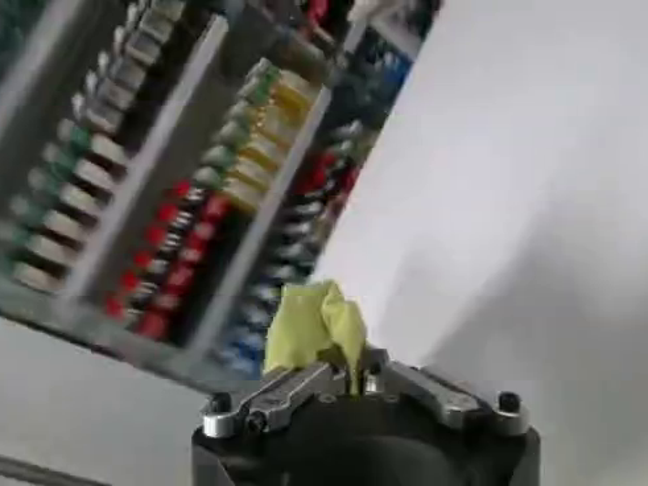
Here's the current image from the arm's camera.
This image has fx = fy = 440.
How distant is pixel x=115, y=309 from pixel x=169, y=114 in mm?
approx. 541 millimeters

Can you tell how far pixel x=115, y=309 is from the camera in mm?
approx. 1157 millimeters

What is the depth value of pixel x=562, y=112 in mm?
approx. 336 millimeters

